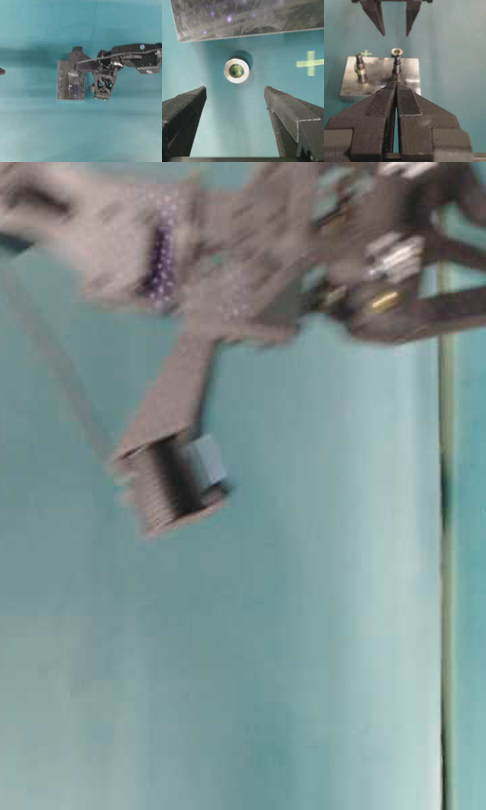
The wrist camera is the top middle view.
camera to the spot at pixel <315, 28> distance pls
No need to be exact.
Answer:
about 178 mm
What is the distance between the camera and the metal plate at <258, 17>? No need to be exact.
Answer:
about 178 mm
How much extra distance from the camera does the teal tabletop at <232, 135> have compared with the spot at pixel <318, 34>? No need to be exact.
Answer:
about 45 mm
